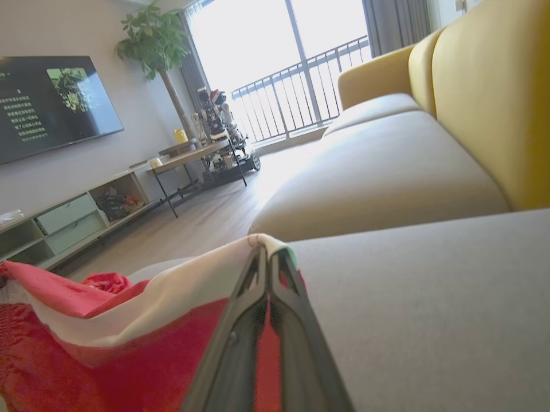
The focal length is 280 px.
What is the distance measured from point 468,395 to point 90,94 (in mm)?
3364

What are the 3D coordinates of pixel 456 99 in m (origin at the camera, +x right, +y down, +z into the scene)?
(0.561, -0.329, 0.908)

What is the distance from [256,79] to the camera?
4122mm

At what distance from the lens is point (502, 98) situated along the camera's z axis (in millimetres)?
543

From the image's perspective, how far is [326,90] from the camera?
3.868m

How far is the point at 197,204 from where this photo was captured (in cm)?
270.7

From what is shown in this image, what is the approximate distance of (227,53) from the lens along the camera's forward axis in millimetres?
4121

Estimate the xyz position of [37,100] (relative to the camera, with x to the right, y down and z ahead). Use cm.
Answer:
(-192.9, -86.4, 224.6)

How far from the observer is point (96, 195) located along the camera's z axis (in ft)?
8.289

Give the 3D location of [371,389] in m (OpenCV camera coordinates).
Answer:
(0.071, 0.136, 0.198)

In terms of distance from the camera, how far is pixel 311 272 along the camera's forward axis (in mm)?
363

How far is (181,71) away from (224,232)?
3135 millimetres

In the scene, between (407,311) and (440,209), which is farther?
(440,209)

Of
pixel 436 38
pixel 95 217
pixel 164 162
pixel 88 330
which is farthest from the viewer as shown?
pixel 164 162

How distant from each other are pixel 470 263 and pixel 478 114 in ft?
1.863

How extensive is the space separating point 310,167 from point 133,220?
261.8 centimetres

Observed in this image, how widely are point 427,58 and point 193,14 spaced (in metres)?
3.500

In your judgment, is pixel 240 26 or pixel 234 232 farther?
pixel 240 26

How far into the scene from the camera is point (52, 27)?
2.526 metres

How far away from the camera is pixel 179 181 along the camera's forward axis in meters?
3.196

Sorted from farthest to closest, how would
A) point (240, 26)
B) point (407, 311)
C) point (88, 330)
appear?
point (240, 26)
point (407, 311)
point (88, 330)

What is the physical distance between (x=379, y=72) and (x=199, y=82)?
2488 mm
